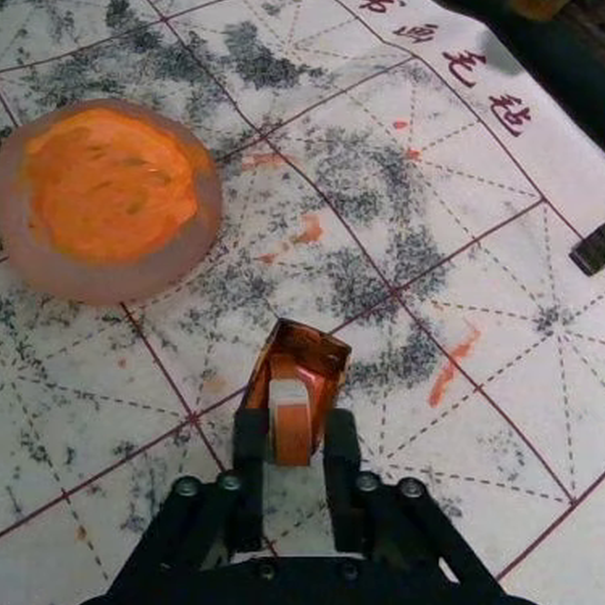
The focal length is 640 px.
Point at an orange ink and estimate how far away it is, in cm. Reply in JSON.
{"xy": [108, 175], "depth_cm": 27.2}
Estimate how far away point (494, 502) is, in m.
0.224
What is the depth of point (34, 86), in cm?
31.3
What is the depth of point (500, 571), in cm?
21.2
